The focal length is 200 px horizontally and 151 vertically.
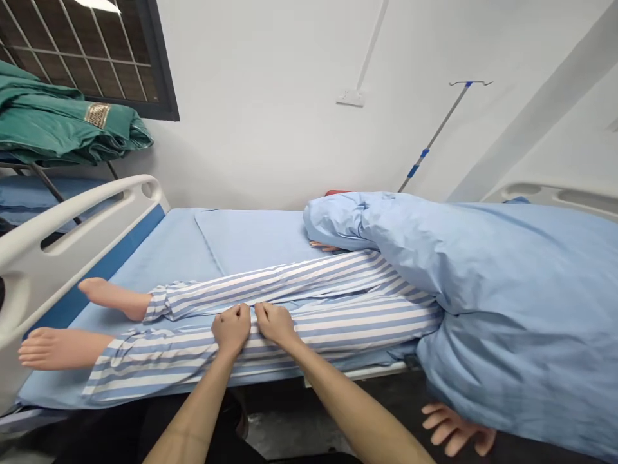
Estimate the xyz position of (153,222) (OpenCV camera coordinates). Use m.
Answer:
(-0.674, -0.055, 0.798)

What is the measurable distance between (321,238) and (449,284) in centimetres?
47.4

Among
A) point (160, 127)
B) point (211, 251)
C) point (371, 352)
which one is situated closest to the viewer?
point (371, 352)

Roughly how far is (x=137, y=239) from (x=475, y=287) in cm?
98.9

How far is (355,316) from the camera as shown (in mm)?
482

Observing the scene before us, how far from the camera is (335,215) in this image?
73.8 centimetres

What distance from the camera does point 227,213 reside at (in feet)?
3.29

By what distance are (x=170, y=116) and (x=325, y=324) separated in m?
1.48

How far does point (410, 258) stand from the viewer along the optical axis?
1.735ft

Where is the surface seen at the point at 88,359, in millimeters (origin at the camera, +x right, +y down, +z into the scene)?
(-398, 304, 318)

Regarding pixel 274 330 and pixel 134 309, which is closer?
pixel 274 330

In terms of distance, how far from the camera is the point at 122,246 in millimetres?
599

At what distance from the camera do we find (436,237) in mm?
503

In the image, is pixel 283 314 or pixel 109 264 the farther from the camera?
pixel 109 264

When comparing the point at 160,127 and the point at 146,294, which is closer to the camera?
the point at 146,294

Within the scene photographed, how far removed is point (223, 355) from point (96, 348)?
9.73 inches

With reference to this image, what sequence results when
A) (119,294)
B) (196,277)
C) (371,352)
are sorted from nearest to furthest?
1. (119,294)
2. (371,352)
3. (196,277)

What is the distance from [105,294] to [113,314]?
0.443ft

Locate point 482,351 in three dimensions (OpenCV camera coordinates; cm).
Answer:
(31.2, 28.5, 39.8)

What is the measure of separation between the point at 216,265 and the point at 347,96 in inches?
54.24

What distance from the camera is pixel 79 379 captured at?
12.97 inches

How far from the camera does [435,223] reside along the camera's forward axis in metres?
0.54

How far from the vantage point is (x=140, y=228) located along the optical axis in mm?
695
